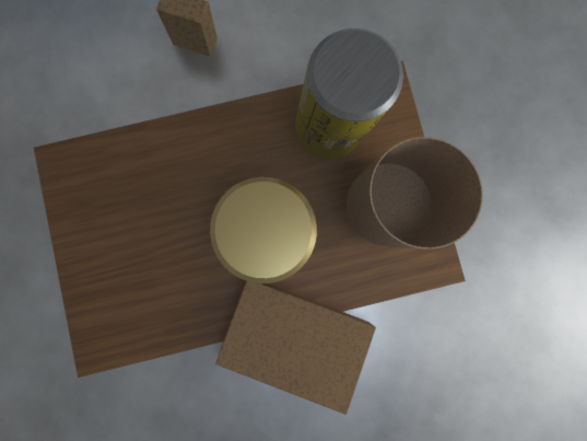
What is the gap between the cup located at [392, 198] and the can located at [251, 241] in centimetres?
About 4.5 cm.
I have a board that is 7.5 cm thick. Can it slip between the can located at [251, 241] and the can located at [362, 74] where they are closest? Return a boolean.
False
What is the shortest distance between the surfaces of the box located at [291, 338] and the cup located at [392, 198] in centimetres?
About 7.1 cm.
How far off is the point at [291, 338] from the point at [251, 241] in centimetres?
About 12.3 cm.
